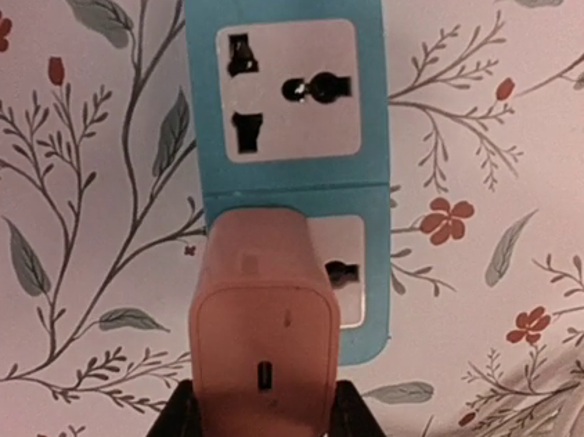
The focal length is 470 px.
**Question:** Scrolling through this picture from its upper end, which of the pink plug or the teal power strip do you come across first?
**Answer:** The teal power strip.

**Question:** If this photo were turned upside down, which would then appear lower in it: the teal power strip or the pink plug?
**Answer:** The teal power strip.

